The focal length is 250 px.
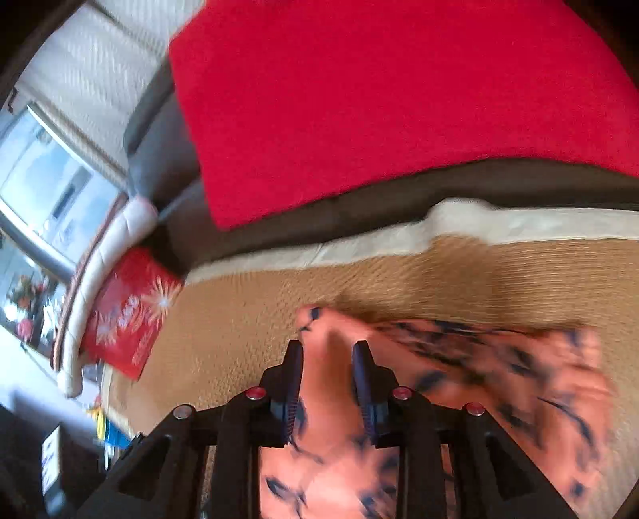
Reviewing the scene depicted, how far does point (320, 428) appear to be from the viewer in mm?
116

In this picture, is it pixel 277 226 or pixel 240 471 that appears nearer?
pixel 240 471

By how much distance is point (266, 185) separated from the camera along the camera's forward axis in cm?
32.1

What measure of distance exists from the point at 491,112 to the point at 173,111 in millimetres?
547

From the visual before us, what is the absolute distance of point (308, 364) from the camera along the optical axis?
14.8 centimetres

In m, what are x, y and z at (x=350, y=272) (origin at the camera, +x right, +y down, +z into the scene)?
(0.029, -0.009, 0.259)

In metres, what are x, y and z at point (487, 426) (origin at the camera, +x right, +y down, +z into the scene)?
(0.055, 0.049, 0.058)

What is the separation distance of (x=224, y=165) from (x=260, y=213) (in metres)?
0.104

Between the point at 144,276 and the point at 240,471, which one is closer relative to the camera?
the point at 240,471

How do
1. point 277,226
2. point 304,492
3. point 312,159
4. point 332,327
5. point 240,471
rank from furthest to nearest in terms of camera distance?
1. point 277,226
2. point 312,159
3. point 332,327
4. point 304,492
5. point 240,471

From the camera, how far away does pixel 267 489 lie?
4.18 inches

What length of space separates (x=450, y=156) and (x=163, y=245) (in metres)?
0.656

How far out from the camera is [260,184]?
0.325 meters

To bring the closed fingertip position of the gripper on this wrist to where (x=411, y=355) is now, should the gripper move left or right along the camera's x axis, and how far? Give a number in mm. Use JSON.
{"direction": "right", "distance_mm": 49}

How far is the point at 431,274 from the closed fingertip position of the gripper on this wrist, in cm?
11.6

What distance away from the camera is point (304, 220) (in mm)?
346

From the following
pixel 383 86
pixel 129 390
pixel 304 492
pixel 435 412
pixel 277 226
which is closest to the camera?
pixel 435 412

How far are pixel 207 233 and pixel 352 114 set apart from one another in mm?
356

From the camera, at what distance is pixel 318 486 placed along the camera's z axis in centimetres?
9.4

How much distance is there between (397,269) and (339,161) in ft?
0.462

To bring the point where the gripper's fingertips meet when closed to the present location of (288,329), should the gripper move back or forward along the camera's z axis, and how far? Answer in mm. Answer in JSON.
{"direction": "forward", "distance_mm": 132}

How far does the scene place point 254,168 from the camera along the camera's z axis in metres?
0.316

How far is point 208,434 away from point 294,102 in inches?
12.85

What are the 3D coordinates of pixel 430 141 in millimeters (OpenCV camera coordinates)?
(105, -137, 197)

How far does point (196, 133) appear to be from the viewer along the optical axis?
0.331m

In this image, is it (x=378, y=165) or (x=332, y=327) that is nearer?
(x=332, y=327)

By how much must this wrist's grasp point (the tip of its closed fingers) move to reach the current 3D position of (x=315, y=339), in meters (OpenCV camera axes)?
(-0.006, 0.002, 0.031)
